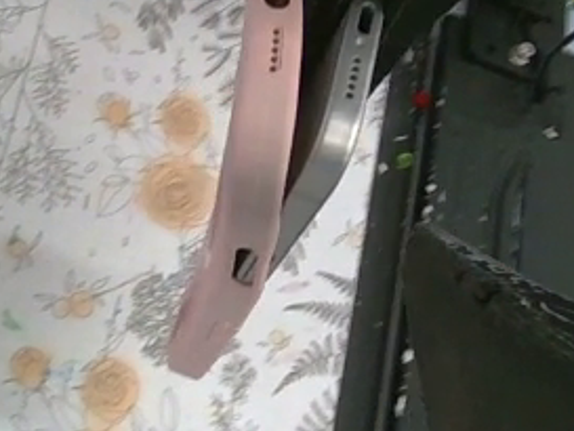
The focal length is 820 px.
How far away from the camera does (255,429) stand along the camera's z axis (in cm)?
41.6

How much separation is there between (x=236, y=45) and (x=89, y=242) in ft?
0.483

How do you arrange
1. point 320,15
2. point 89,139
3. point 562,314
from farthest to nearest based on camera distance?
1. point 89,139
2. point 320,15
3. point 562,314

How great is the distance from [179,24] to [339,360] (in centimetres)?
20.5

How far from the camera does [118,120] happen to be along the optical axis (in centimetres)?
43.1

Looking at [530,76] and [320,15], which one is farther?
[530,76]

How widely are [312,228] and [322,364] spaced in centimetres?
7.3

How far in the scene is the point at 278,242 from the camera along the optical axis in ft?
0.589

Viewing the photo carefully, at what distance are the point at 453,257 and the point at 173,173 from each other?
1.044 feet

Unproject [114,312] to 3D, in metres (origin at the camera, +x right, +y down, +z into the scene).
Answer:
(-0.085, 0.047, 0.403)

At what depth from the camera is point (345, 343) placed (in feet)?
1.468

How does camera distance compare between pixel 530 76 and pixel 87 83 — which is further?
pixel 530 76

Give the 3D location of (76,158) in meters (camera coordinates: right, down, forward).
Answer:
(-0.109, -0.029, 0.416)

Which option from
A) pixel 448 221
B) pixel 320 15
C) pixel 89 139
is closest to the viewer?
pixel 320 15

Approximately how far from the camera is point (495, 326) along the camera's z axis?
11.0 cm

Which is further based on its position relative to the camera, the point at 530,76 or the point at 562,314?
the point at 530,76

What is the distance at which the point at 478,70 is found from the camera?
0.530 meters

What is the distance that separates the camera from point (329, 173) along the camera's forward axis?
15.8cm

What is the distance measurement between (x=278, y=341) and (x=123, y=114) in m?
0.144

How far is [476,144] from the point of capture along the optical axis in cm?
51.4

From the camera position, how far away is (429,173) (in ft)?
1.631

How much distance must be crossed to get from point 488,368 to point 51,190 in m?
0.329

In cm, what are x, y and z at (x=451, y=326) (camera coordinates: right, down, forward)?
(2.4, 1.6, 12.8)
